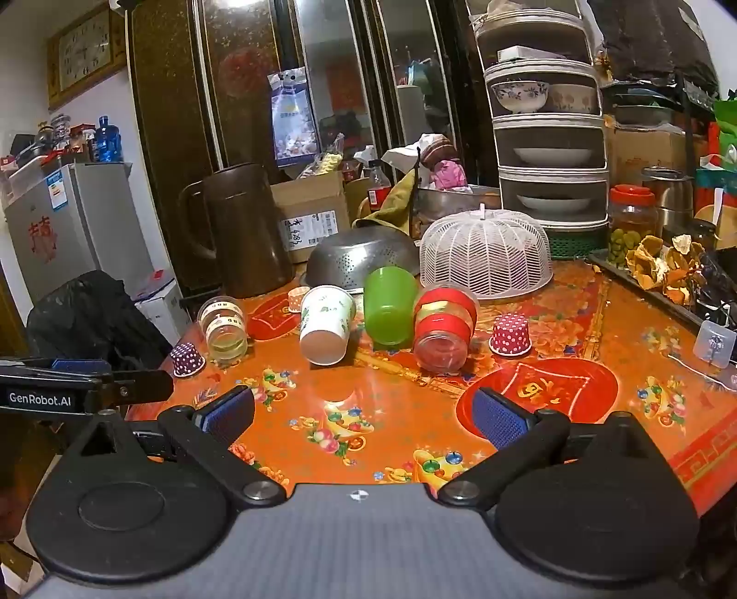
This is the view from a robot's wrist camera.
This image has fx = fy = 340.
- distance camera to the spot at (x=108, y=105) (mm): 1205
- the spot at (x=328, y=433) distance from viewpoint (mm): 279
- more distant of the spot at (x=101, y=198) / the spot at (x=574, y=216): spot at (x=101, y=198)
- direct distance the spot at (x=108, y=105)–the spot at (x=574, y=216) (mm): 2084
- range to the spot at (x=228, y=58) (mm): 896
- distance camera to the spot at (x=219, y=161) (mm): 1050
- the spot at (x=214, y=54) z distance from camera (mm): 879
